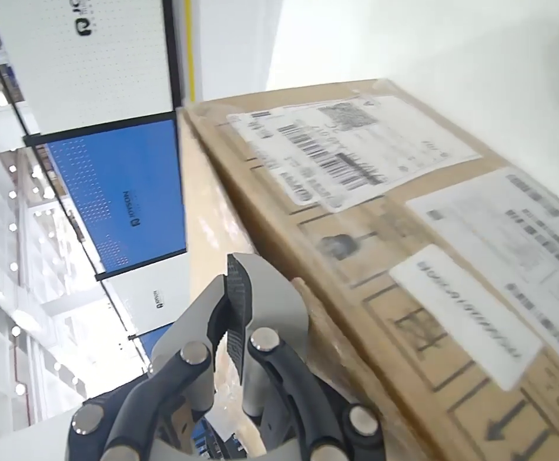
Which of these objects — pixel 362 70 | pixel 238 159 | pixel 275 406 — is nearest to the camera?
pixel 275 406

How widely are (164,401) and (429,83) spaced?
0.798 ft

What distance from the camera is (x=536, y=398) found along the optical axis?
0.346ft

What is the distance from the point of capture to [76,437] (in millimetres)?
55

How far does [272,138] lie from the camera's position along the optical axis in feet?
0.56

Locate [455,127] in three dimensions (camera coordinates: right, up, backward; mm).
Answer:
(116, 67, -205)

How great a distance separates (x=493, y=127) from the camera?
0.19 metres

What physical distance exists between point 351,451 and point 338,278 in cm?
6.6

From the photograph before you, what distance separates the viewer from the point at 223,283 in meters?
0.11

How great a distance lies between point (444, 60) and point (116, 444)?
0.25 m

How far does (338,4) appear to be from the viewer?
0.796ft

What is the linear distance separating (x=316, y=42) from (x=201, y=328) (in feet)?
0.92

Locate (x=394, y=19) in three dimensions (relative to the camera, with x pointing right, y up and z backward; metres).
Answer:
(0.079, 0.146, -0.211)

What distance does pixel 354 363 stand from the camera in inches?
4.18

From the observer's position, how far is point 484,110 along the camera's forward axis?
19.0 centimetres

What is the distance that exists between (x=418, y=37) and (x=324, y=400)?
230 millimetres

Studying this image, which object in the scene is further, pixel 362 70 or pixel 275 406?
pixel 362 70

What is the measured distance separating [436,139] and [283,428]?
190 mm

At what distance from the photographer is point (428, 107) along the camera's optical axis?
0.22 meters

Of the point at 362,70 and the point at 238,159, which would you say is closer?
the point at 238,159

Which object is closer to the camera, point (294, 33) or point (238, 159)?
point (238, 159)

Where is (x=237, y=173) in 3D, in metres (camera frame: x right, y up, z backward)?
(-0.023, 0.028, -0.147)

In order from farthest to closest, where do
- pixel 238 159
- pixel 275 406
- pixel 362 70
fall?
pixel 362 70 → pixel 238 159 → pixel 275 406
